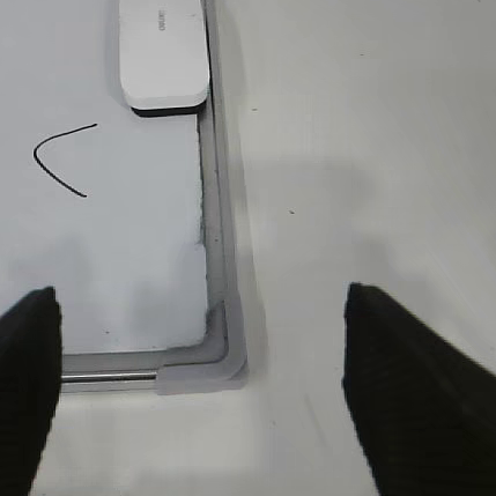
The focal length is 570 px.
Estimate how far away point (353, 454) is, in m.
0.286
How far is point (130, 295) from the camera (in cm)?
32.1
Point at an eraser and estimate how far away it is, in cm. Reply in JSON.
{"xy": [164, 44], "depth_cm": 39.9}
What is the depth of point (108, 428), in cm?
29.1
